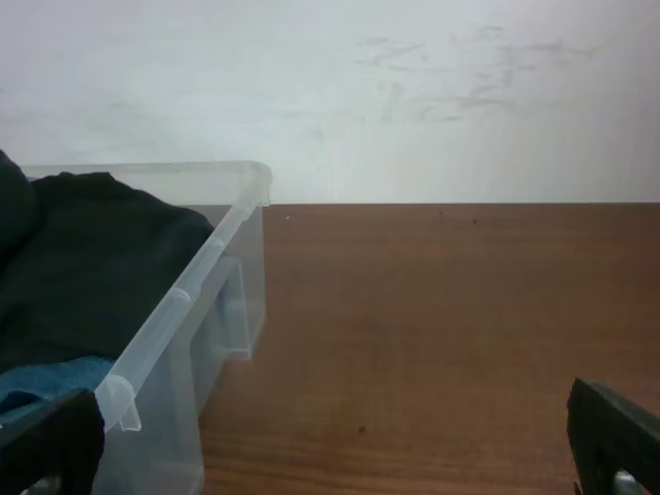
Operator: Tell me the distance from the viewpoint to the spot at (83, 279). No need to be exact.
Robot: 0.24 metres.
Operator: Tell me the distance from the viewpoint to the spot at (91, 70). No need to be exact.
Robot: 0.59 metres.
Operator: Tell me the distance from the viewpoint to the spot at (20, 23). No need to be exact.
Robot: 0.57 metres.
Operator: Tell me the distance from the viewpoint to the spot at (484, 254). No need to be exact.
Robot: 0.50 metres.
